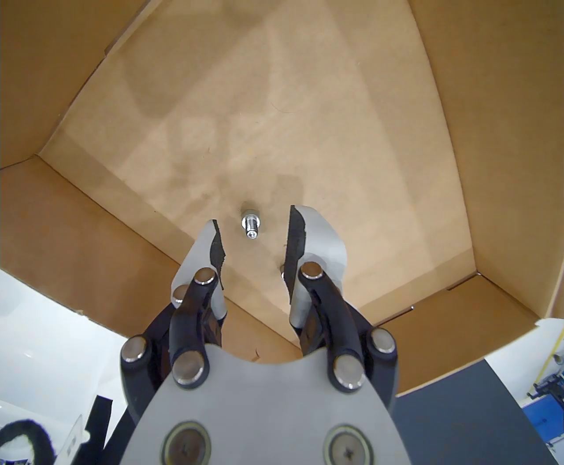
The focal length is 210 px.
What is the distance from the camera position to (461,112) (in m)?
0.11

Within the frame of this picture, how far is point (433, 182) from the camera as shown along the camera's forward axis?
5.57 inches

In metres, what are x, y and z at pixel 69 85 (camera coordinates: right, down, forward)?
(-0.091, -0.063, 0.090)

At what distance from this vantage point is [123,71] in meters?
0.10

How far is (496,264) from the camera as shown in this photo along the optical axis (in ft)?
0.53

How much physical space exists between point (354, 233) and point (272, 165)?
81 mm

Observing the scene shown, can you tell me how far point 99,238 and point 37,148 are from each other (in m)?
0.06

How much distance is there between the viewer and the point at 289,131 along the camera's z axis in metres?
0.12

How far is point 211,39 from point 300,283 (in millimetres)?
116

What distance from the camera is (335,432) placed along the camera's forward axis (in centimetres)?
4.6

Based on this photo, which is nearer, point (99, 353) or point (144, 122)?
point (144, 122)

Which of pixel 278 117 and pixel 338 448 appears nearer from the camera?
pixel 338 448

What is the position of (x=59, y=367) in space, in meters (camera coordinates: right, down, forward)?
(-0.254, 0.175, 0.237)

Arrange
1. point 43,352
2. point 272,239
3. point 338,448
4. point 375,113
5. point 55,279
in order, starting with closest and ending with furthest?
1. point 338,448
2. point 55,279
3. point 375,113
4. point 272,239
5. point 43,352

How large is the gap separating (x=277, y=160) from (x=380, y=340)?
102 mm

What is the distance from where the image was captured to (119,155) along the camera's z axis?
0.384 ft

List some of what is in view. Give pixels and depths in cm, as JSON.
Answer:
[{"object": "small steel bolt", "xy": [251, 223], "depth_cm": 13.7}]

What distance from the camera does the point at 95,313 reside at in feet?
0.32
